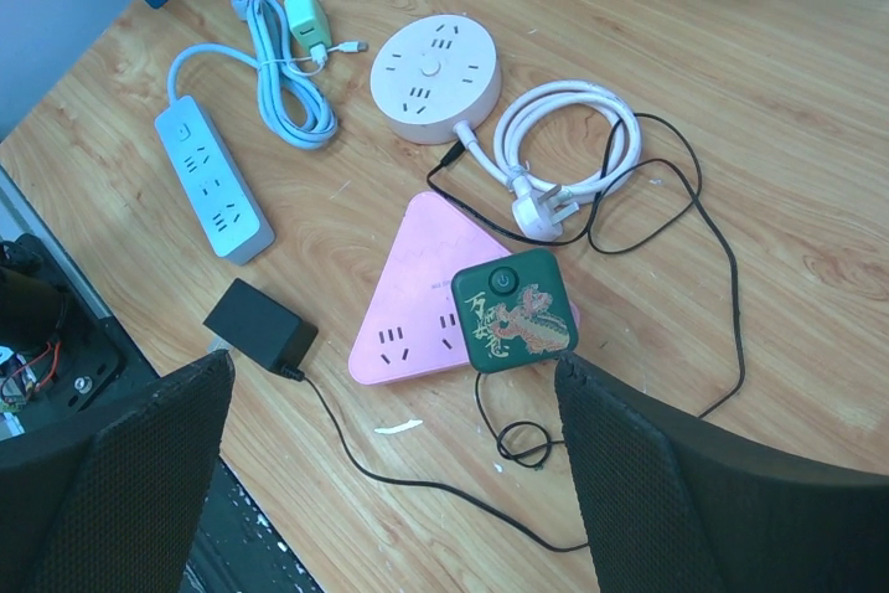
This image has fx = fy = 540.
Measuring the black adapter's sideways offset from the gripper along the camera's left-to-right axis, is it positive or negative?
negative
To tap the black adapter on the edge nearest to the gripper, which edge should the gripper aim for, right or left as seen by the camera?
right
Looking through the wrist camera, on which side of the gripper would you find the white power strip at pixel 234,223: right or left?
left
For a loop over y counting down from height-1 in top-left-origin pixel coordinates, which is reached first, the black adapter or the white power strip at pixel 234,223?
the black adapter
Which side of the white power strip at pixel 234,223 is the inner side, facing the pink triangular power strip at pixel 409,345, in the image, left or right?
right
